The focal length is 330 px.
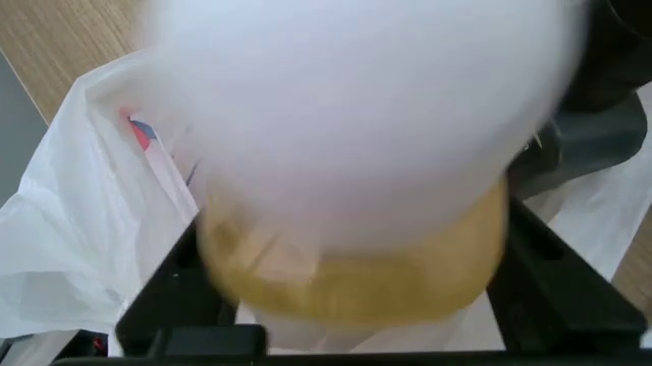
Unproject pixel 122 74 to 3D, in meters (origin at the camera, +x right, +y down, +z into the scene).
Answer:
(-0.083, -0.043, 0.135)

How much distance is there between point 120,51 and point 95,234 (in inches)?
6.80

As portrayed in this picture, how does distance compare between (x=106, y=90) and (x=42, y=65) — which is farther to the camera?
(x=42, y=65)

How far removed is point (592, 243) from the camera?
183 mm

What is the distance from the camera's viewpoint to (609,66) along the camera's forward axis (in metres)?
0.10

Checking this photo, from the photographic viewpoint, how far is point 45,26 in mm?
233

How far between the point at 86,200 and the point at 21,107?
0.555 feet

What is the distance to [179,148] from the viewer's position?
0.622ft

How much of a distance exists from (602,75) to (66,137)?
18.4 cm

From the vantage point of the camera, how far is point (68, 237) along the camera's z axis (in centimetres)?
10.1

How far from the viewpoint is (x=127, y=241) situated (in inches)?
4.40

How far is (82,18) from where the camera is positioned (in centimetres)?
23.4

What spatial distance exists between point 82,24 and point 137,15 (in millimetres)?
39

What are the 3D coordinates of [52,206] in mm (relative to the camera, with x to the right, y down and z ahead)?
(-85, 9, 102)

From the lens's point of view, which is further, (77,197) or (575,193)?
(575,193)

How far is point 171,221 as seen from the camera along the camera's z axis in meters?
0.13

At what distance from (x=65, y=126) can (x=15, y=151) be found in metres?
0.14

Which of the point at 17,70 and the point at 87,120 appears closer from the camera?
the point at 87,120

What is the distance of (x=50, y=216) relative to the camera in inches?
3.97

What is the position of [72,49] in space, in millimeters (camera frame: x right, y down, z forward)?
(-175, -90, 227)
